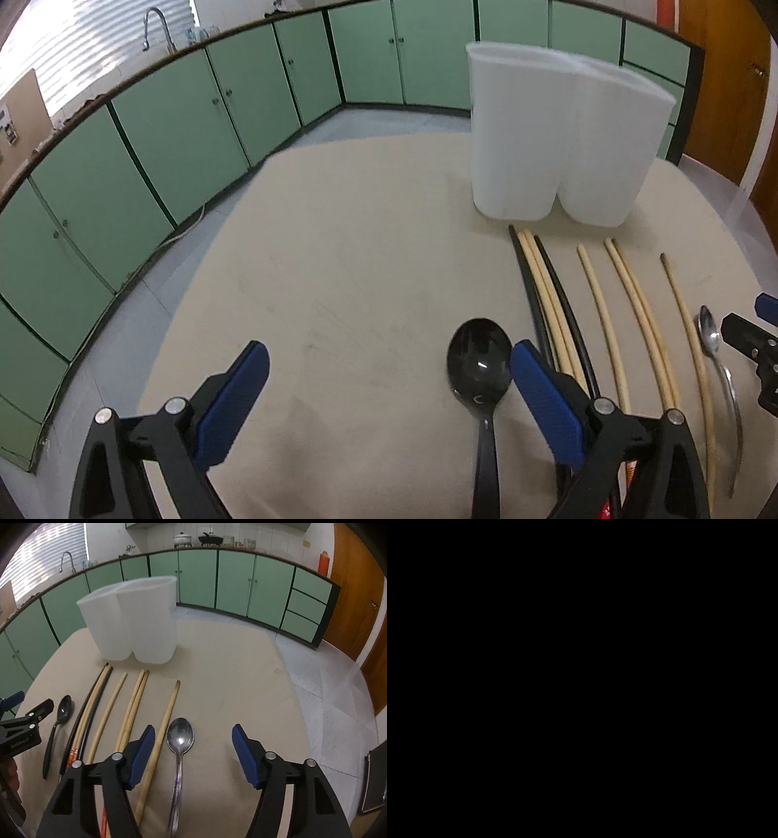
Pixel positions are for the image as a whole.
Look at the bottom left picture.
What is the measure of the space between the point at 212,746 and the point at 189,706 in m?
0.06

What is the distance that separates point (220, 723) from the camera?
0.16 m

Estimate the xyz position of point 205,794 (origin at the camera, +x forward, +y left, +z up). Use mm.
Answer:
(113, -11, -100)

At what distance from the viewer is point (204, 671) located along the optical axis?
21.3 centimetres

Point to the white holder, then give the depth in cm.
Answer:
[131, 620], 16.4 cm

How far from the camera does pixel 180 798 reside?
0.11m

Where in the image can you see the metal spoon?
(180, 736)

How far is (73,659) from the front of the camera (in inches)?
9.87

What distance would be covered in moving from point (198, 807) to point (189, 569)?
181.0 centimetres

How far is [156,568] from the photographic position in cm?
138.2

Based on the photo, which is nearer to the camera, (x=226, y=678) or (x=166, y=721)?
(x=166, y=721)

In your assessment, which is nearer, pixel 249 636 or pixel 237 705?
pixel 237 705

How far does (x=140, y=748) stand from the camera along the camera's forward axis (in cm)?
8.6

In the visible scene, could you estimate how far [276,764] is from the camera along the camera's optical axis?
0.07 m

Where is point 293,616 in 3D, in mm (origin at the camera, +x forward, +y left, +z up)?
(1060, -959, 680)

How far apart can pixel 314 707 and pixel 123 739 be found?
3.483 feet

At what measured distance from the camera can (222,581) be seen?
1194 mm

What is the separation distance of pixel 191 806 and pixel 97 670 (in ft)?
0.82

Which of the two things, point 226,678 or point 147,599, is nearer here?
point 147,599
